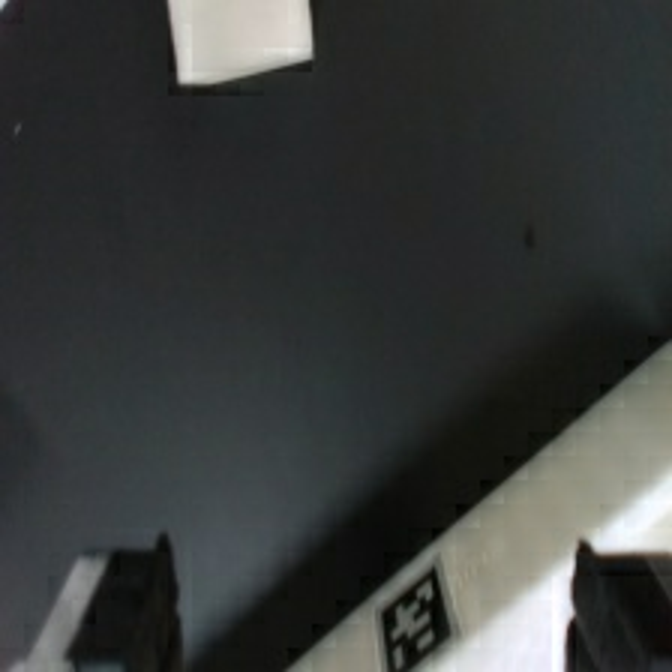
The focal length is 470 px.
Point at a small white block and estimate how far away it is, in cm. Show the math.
Location: (241, 37)
Endpoints: (172, 45), (313, 45)
Apparent size = 313 - 172 = 141 px
Actual size: about 3.2 cm
Distance = focal length * actual size / apparent size = 470 * 3.2 / 141 = 10.7 cm
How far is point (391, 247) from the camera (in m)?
0.15
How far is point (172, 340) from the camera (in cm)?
14.7
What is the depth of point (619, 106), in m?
0.14
